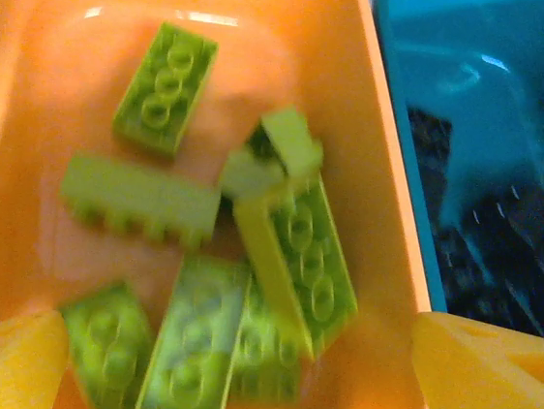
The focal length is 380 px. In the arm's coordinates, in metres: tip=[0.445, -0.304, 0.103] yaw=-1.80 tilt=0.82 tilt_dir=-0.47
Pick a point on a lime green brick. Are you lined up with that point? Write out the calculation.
Lime green brick: at (110, 334)
Where the gripper would land, going straight down: (195, 327)
Gap right in the image ~ -0.034 m
Gap up in the image ~ -0.003 m
Image right, in the arm's axes = (cos(yaw), sin(yaw)) = (cos(-1.80), sin(-1.80)) = (-0.227, -0.974)
Image up, in the arm's axes = (-sin(yaw), cos(yaw)) = (0.974, -0.227)
Move = gap right * image right + gap up * image up = -0.034 * (-0.227, -0.974) + (-0.003) * (0.974, -0.227) = (0.005, 0.034) m
Target = tip + move = (0.445, -0.304) + (0.005, 0.034) = (0.450, -0.270) m
Length of the move = sqrt(0.005**2 + 0.034**2) = 0.034 m
Lined up (within 0.02 m)? 0.034 >= 0.02, so no
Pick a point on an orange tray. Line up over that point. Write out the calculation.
Orange tray: at (50, 33)
Where the gripper would land, going straight down: (195, 327)
Gap right in the image ~ -0.078 m
Gap up in the image ~ 0.140 m
Image right, in the arm's axes = (cos(yaw), sin(yaw)) = (cos(-1.80), sin(-1.80)) = (-0.227, -0.974)
Image up, in the arm's axes = (-sin(yaw), cos(yaw)) = (0.974, -0.227)
Move = gap right * image right + gap up * image up = -0.078 * (-0.227, -0.974) + 0.140 * (0.974, -0.227) = (0.154, 0.044) m
Target = tip + move = (0.445, -0.304) + (0.154, 0.044) = (0.599, -0.260) m
Length of the move = sqrt(0.154**2 + 0.044**2) = 0.160 m
Lined up before the move (within 0.02 m)? 0.160 >= 0.02, so no
